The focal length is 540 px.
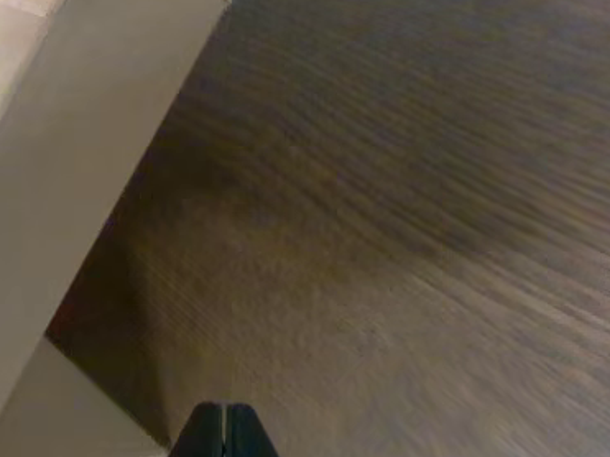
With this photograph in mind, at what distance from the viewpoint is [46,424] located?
173 mm

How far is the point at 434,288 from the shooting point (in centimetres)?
18.8

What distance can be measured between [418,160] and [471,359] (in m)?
0.071

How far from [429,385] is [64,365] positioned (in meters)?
0.152

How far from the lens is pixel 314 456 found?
0.187 m

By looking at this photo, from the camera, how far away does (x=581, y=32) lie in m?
0.194

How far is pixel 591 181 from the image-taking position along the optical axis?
0.181 metres

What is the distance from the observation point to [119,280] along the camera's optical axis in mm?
235

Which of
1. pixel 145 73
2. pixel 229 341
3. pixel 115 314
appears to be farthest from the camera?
pixel 115 314

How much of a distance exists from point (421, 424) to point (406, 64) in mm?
131

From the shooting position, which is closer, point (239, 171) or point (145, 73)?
point (145, 73)

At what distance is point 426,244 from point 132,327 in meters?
0.128

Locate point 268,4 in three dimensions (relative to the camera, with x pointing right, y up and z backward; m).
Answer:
(-0.017, 0.103, -0.244)

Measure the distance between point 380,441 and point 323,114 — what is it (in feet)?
0.408

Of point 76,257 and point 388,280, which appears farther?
point 388,280

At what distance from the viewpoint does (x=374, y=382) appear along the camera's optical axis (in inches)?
7.36

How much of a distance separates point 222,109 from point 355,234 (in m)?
0.087

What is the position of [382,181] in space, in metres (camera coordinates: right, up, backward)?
(0.028, 0.017, -0.204)

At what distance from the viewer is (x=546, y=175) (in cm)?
18.6

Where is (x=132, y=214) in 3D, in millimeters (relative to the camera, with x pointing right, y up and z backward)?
(-81, 7, -242)

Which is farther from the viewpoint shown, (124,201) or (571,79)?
(124,201)

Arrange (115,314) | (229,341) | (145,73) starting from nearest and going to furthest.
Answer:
(145,73), (229,341), (115,314)

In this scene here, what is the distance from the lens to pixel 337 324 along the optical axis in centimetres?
19.6
